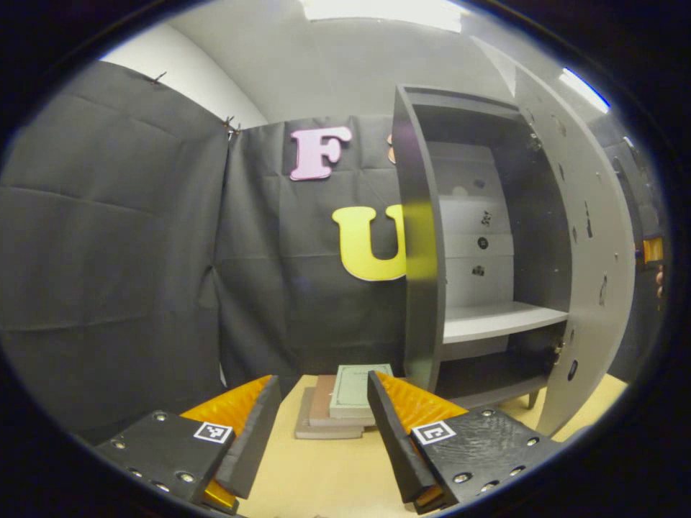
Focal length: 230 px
Input: Who is nearer to the camera, the point at x=497, y=252 or the dark grey cabinet at x=419, y=237?
Output: the dark grey cabinet at x=419, y=237
Input: What's the camera's distance to the point at x=379, y=252?
Output: ~91.8 cm
Input: Compute the depth of the point at x=224, y=147 in camera coordinates.
Output: ~95.6 cm
Input: Compared to the point at x=365, y=406, how much farther from the lens is the point at x=191, y=277?
Output: ~28.4 cm
Input: Depth of the point at x=467, y=136 from the viewer?
Output: ~61.7 cm
Input: depth of the point at x=392, y=238
Output: ~92.2 cm
